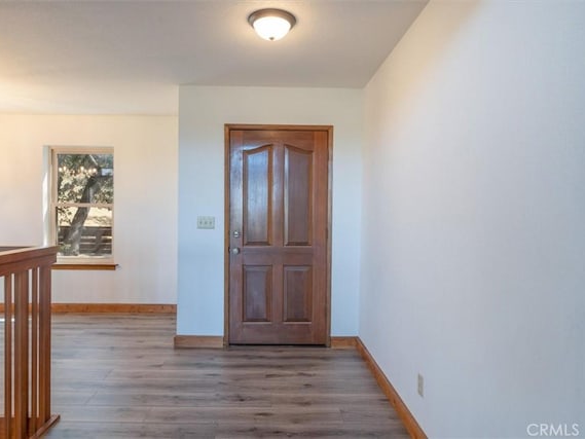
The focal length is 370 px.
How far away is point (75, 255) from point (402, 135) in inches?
158

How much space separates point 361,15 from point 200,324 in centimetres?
269

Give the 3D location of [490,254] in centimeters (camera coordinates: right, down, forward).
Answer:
(71, 13, 135)

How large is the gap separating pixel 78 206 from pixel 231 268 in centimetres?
234

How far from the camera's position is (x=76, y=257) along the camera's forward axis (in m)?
4.33

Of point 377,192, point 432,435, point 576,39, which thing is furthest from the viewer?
point 377,192

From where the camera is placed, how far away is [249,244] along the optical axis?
131 inches

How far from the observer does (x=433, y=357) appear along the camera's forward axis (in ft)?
5.98

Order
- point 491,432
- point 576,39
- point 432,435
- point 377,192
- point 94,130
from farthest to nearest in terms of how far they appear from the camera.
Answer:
point 94,130 → point 377,192 → point 432,435 → point 491,432 → point 576,39

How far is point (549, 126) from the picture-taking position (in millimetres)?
1067

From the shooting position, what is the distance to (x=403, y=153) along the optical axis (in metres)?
2.26

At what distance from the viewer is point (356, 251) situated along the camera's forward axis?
132 inches

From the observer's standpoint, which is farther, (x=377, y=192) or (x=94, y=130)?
(x=94, y=130)

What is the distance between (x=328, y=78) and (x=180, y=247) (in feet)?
6.32

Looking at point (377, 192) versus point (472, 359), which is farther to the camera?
point (377, 192)

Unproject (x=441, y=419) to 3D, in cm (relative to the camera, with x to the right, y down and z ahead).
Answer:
(69, 93, 173)

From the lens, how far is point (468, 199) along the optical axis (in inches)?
59.3

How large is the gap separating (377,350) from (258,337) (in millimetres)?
1120

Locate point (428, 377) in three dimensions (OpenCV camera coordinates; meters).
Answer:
(0.68, 0.80, 1.88)

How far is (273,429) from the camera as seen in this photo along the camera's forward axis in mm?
2052

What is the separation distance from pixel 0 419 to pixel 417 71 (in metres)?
3.07

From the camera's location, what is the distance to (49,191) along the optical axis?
4.27 meters

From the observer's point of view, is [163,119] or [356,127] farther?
[163,119]
